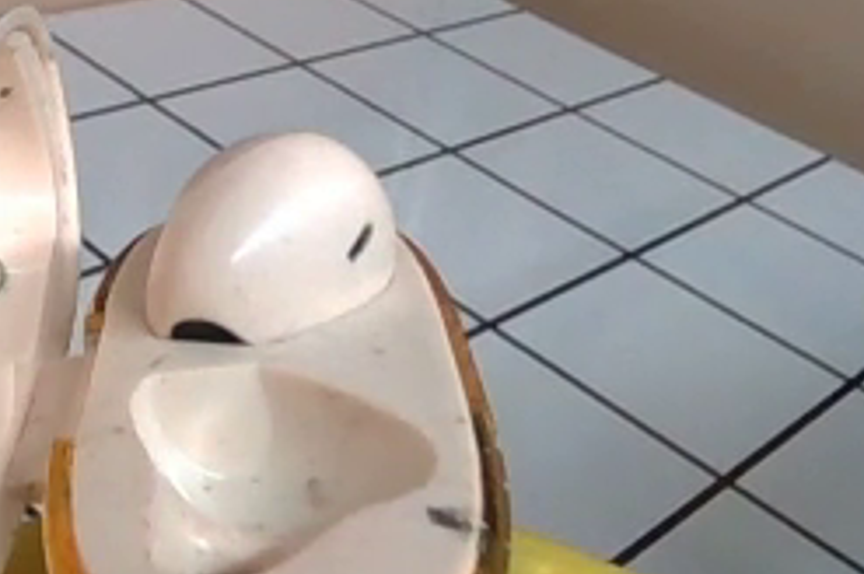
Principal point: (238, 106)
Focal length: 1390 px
Q: Please provide the camera-relative position of the seated earbud as an (x, y, z) triple in inches, using the convention x forward, y left, z up.
A: (3.2, -0.1, -0.3)
